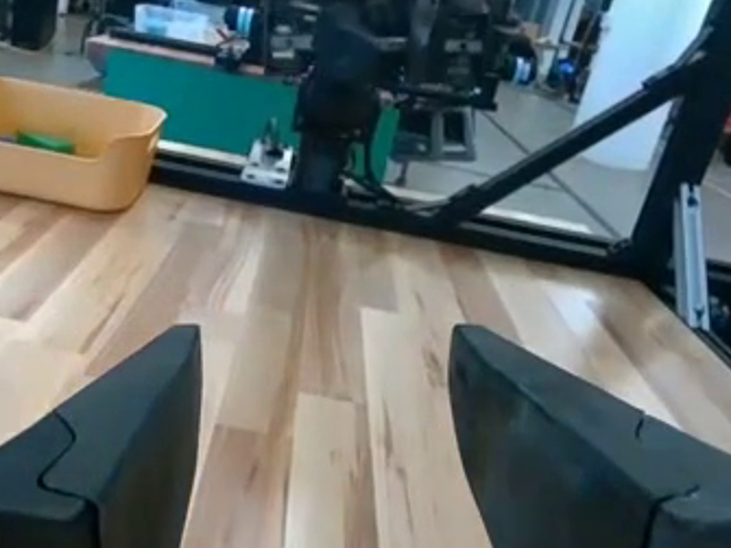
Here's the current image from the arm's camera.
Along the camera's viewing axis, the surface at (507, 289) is 69 centimeters out.
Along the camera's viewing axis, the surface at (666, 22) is 402 centimeters out.
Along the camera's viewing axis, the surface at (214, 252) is 60 centimeters out.
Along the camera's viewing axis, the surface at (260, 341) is 48 centimeters out.
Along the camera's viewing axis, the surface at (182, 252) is 59 centimeters out.
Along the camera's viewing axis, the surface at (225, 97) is 161 centimeters out.
